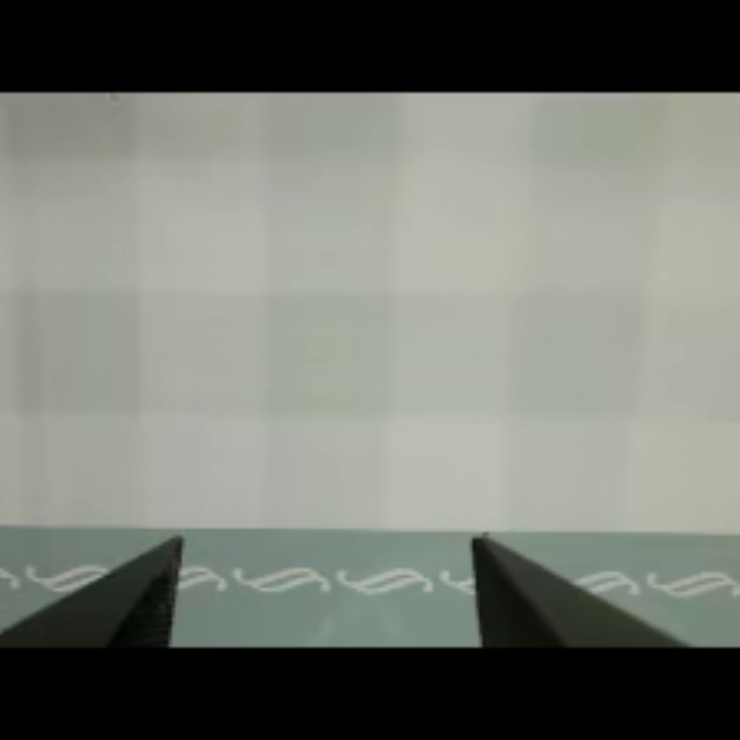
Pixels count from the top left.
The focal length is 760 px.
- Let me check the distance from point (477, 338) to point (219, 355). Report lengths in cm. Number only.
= 9
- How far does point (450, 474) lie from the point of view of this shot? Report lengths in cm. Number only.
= 27
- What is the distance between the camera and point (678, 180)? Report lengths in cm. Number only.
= 24
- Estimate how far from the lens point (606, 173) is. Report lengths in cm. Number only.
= 24
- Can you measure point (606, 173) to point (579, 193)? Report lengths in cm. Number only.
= 1
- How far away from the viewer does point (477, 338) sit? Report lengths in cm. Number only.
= 25
